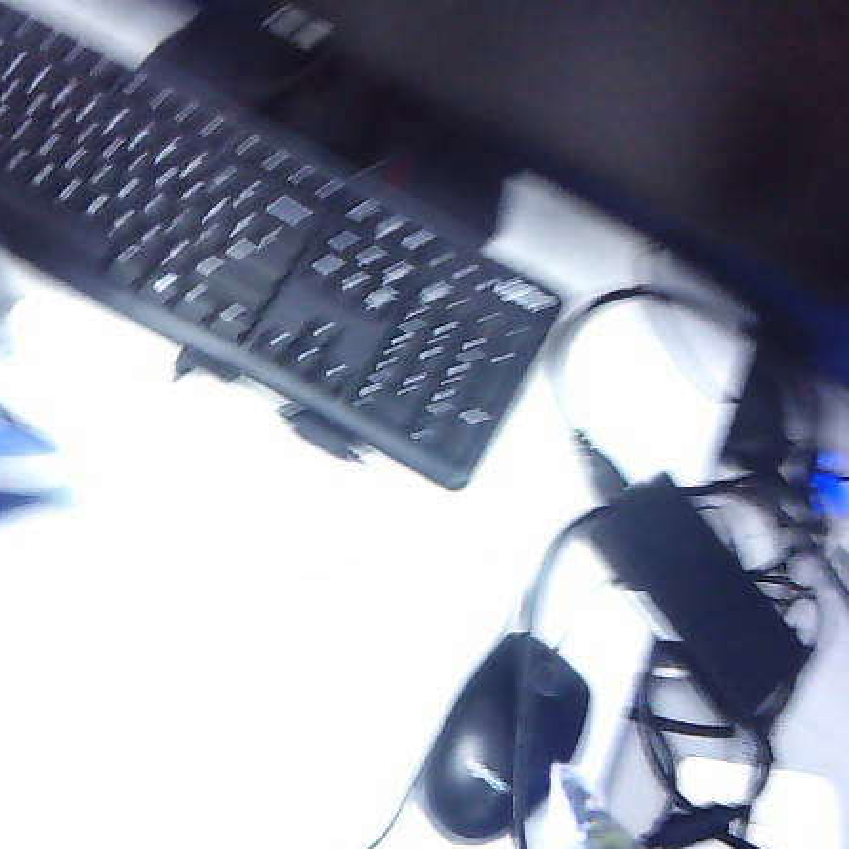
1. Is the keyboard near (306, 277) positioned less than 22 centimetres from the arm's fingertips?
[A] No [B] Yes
[A] No
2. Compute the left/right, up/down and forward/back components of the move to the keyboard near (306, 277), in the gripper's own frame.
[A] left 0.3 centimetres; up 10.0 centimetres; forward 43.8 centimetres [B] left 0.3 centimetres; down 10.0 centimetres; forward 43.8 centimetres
[B] left 0.3 centimetres; down 10.0 centimetres; forward 43.8 centimetres
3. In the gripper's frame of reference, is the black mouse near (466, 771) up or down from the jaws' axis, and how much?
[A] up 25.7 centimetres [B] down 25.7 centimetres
[B] down 25.7 centimetres
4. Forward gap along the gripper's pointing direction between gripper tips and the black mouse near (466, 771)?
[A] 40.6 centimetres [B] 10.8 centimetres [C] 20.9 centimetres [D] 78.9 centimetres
[C] 20.9 centimetres
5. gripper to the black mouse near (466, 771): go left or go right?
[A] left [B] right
[B] right
